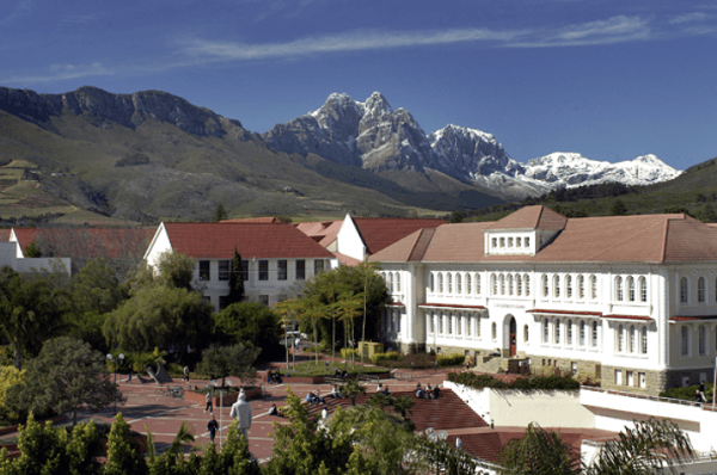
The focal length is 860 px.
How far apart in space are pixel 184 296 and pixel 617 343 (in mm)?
33619

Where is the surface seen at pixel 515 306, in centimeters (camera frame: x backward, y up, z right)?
(-6562, -527, 1205)

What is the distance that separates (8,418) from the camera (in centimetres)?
4838

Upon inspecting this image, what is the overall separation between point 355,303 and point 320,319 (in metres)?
5.71

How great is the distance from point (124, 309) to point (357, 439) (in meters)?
41.0

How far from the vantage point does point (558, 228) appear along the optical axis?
217 ft

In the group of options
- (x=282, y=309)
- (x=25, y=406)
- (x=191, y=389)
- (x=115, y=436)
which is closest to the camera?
(x=115, y=436)

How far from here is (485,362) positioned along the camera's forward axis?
64.1 m

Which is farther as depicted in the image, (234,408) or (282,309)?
(282,309)

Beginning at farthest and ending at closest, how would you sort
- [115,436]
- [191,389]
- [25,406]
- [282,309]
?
1. [282,309]
2. [191,389]
3. [25,406]
4. [115,436]

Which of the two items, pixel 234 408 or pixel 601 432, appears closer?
pixel 234 408

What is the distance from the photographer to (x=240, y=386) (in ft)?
193

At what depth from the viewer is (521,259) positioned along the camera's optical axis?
64.9 meters

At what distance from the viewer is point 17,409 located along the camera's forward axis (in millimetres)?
47531

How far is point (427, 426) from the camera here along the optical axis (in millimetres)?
53312

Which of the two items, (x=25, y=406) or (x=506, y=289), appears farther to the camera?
(x=506, y=289)

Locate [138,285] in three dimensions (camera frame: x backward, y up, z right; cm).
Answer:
(-7681, -435, -1980)

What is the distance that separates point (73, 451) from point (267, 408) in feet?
85.0

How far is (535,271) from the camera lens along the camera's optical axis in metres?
63.9

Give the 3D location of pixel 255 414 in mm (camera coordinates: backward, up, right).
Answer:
(-51312, -10644, -6200)

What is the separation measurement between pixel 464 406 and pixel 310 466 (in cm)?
3175

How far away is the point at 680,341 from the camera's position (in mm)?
55031

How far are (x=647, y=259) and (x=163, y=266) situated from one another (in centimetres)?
4253
